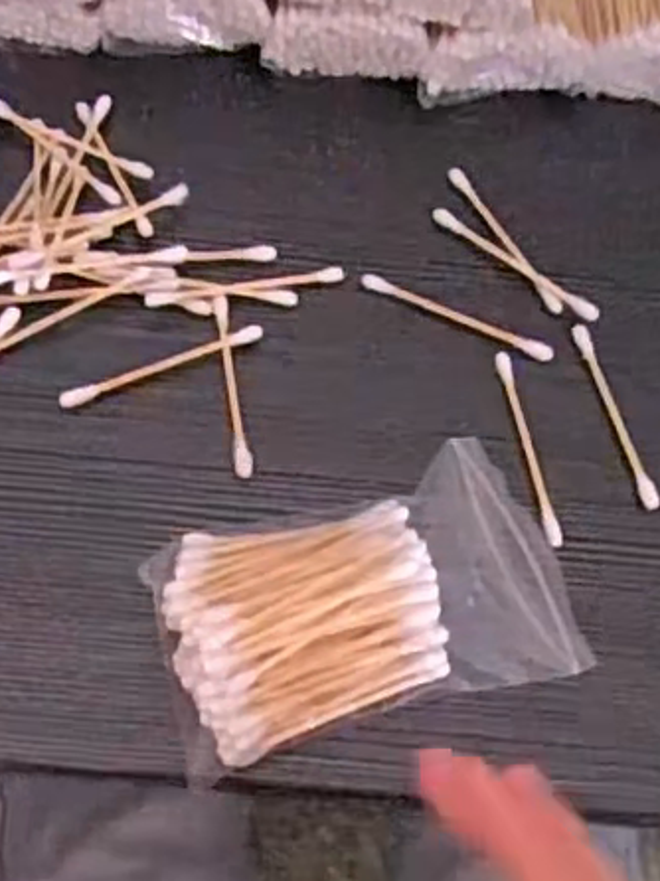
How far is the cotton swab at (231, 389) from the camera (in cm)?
38.6
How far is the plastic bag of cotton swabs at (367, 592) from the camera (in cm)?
33.8
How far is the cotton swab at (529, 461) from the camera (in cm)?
38.2
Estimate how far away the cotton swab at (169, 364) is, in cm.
38.8
